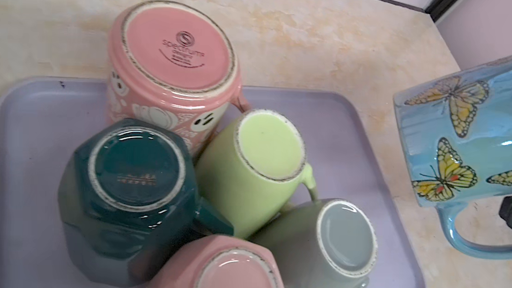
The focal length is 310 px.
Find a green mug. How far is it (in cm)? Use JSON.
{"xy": [253, 165], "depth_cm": 20.8}
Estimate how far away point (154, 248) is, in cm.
17.5
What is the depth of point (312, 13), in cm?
50.5
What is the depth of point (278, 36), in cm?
44.1
